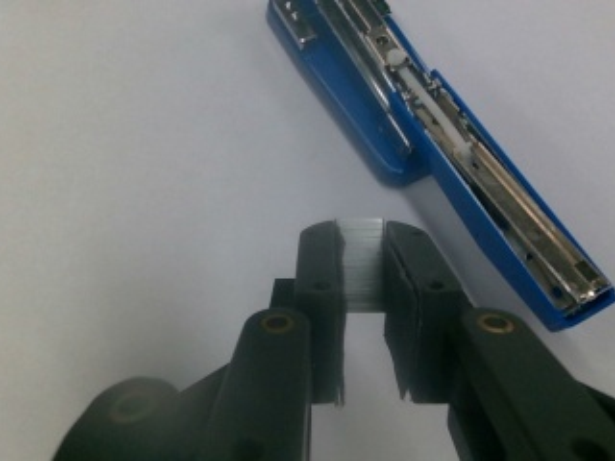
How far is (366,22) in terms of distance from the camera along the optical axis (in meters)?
0.19

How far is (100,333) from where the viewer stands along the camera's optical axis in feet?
0.55

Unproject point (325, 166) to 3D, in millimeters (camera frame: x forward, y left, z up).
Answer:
(196, -9, 30)

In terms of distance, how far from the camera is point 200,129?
0.20 meters

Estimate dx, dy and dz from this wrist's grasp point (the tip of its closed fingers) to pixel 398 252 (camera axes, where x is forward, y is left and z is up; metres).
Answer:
(-0.027, -0.006, 0.002)

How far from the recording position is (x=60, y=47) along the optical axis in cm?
22.7

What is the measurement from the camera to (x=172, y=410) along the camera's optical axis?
5.6 cm

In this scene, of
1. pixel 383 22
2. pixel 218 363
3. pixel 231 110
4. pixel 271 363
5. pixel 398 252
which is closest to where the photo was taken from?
pixel 271 363

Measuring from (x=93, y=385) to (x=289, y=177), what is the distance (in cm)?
11.6

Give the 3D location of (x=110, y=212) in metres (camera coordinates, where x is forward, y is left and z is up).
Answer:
(0.189, 0.087, 0.008)

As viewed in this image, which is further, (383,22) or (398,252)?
(383,22)

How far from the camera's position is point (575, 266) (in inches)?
5.30

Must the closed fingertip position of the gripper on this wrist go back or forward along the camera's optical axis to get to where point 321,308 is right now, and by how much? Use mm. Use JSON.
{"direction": "back", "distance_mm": 39}

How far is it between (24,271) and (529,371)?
0.19m

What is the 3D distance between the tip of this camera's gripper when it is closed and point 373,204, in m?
0.08

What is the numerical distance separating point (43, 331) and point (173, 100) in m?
0.12

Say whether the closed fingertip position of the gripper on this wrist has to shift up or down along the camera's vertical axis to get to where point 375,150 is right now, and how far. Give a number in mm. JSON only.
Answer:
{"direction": "up", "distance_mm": 42}

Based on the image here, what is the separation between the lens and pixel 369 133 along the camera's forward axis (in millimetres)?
189

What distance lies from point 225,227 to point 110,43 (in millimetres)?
129

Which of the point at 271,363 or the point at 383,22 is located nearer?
the point at 271,363

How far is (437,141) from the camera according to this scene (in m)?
0.16

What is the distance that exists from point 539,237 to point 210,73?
0.567 feet

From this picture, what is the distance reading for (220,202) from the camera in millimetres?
190

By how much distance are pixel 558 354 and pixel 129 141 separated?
211 millimetres

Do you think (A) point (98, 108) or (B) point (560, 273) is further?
(A) point (98, 108)

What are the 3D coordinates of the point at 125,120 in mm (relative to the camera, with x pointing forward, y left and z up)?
(208, 89, 54)

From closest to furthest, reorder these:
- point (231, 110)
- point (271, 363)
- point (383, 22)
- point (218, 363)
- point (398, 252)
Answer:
point (271, 363) < point (398, 252) < point (218, 363) < point (383, 22) < point (231, 110)
